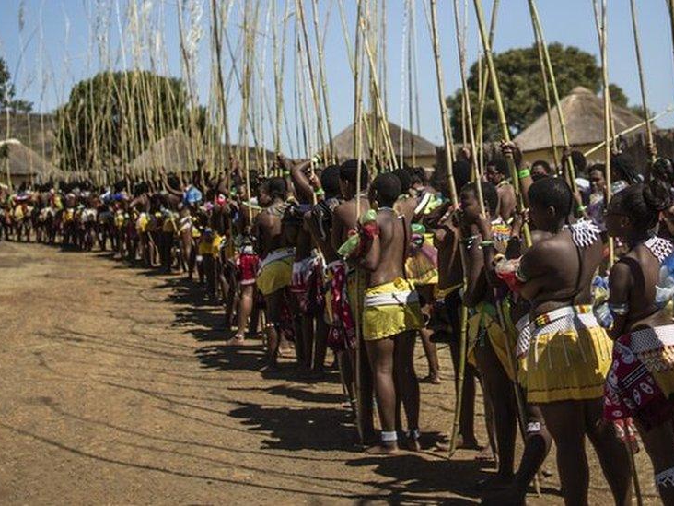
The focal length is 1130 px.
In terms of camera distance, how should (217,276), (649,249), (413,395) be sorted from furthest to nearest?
(217,276), (413,395), (649,249)

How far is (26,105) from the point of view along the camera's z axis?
28.9 metres

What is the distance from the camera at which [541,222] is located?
529 cm

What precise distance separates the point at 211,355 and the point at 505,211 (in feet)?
14.0

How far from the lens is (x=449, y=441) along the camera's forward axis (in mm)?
7420

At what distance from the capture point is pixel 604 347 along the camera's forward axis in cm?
518

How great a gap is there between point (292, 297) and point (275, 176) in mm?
1542

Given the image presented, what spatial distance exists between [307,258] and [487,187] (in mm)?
3086

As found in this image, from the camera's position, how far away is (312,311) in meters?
9.69

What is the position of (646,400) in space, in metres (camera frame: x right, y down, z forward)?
(1.33, 0.63, 4.85)

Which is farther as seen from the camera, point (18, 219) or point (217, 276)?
point (18, 219)

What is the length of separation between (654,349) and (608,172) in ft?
4.01

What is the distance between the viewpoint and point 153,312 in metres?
15.2

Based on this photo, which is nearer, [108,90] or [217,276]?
[217,276]

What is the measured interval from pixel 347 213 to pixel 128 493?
242cm

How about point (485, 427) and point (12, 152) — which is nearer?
point (485, 427)

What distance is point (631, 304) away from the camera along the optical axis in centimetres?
483

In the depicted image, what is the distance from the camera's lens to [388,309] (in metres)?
7.07

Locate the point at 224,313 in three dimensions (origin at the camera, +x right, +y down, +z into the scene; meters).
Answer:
(-1.47, 0.79, 14.71)

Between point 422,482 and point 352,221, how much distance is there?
1950 millimetres

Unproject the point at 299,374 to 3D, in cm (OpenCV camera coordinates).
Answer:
(-34, 110, 1015)

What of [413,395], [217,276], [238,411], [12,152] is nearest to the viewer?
[413,395]

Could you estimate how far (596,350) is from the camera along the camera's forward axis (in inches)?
203
